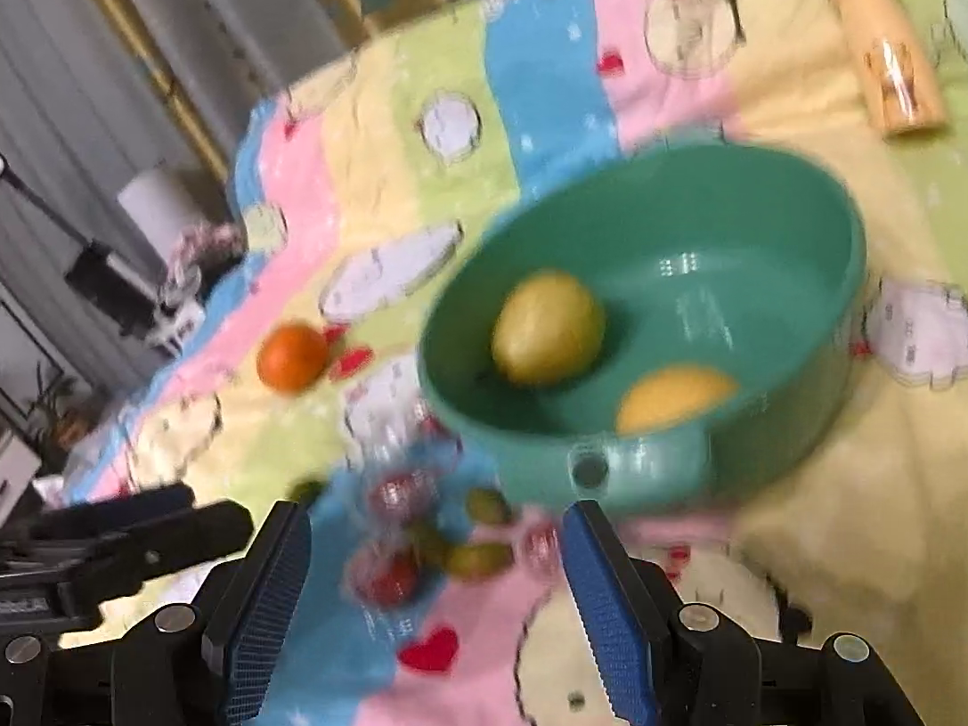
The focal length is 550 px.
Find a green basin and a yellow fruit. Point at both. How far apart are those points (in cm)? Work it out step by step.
Green basin: pixel (726, 256), depth ~ 27.5 cm
Yellow fruit: pixel (548, 333), depth ~ 27.2 cm
Offset in the image plane ~ 11.7 cm
Depth offset = 27.5 - 27.2 = 0.3 cm
Straight-line distance = sqrt(offset in the image plane**2 + depth offset**2) = sqrt(11.7**2 + 0.3**2) = 11.7 cm
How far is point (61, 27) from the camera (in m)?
1.034
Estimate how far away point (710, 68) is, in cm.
37.5
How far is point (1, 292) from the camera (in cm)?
196.2
